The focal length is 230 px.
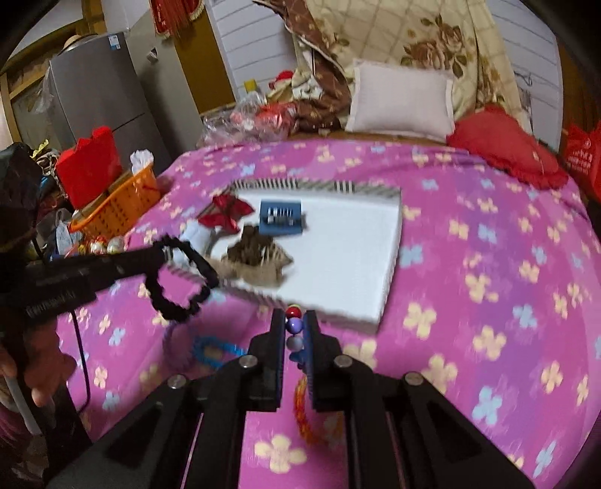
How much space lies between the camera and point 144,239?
0.45m

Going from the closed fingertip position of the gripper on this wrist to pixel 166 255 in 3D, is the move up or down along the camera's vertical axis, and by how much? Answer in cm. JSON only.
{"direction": "up", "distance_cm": 3.8}

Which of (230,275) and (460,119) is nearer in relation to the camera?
(230,275)

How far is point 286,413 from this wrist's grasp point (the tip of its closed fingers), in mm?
116

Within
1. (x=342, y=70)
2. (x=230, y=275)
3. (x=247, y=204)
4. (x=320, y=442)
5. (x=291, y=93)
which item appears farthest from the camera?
(x=291, y=93)

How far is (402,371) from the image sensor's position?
0.18 m

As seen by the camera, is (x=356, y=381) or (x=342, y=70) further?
(x=342, y=70)

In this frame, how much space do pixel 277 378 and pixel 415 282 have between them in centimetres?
22.6

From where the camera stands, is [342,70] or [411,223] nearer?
[411,223]

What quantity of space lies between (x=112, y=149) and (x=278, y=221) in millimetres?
567

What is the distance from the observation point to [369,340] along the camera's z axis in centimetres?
20.8

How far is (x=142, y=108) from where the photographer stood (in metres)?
1.00

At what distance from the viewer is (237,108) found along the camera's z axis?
0.88 meters

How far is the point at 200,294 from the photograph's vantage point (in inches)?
6.96

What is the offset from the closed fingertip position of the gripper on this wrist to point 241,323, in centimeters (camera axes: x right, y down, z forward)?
(-5.8, 4.1, 12.8)

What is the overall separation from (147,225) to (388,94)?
893mm

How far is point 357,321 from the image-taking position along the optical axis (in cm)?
19.7

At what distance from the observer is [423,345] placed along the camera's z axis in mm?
187

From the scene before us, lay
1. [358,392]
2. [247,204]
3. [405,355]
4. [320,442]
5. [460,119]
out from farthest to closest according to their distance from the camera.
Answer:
[460,119]
[247,204]
[405,355]
[320,442]
[358,392]

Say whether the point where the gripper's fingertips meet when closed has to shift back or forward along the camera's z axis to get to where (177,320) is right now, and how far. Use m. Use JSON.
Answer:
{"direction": "forward", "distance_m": 0.032}

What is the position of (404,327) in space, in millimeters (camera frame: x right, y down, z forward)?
(117, 72, 207)

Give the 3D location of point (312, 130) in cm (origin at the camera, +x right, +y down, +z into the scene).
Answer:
(8.8, -48.9, 79.2)

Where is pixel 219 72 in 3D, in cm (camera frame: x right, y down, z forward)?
(-40.0, -105.5, 95.3)

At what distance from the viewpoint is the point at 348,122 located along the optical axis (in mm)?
733

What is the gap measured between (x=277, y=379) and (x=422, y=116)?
2.796ft

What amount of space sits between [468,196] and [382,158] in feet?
0.68

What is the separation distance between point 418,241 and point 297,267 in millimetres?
171
